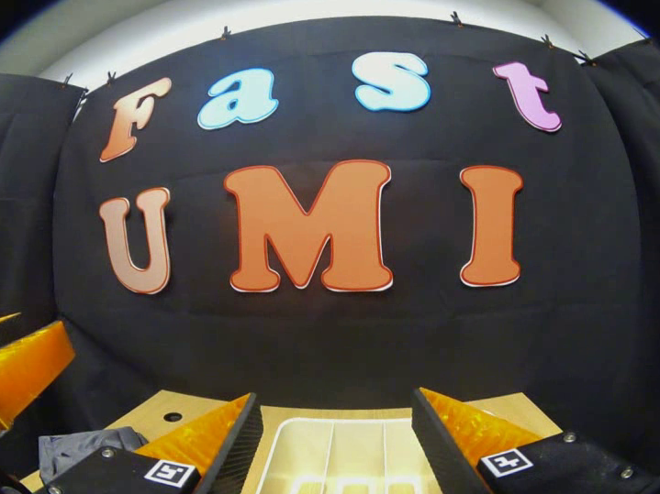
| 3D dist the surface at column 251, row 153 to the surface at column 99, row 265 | 597 millimeters |
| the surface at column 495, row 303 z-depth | 610 millimeters |
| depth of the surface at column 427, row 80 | 622 millimeters |
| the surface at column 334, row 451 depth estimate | 369 millimeters |
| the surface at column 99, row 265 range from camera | 694 millimeters |
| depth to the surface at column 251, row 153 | 650 millimeters |
